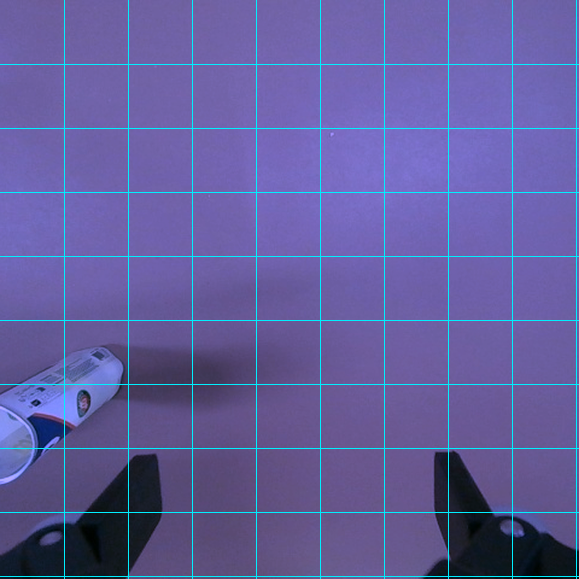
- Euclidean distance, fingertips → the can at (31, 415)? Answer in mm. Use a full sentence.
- The Euclidean distance from the gripper fingertips to the can at (31, 415) is 367 mm.
